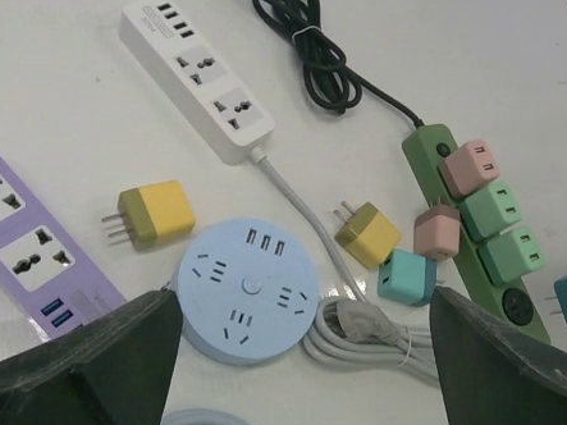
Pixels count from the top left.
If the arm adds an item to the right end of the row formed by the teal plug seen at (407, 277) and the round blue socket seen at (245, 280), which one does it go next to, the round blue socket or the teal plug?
the teal plug
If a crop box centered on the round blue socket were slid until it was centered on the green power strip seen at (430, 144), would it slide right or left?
right
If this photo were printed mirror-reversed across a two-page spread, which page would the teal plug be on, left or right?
left
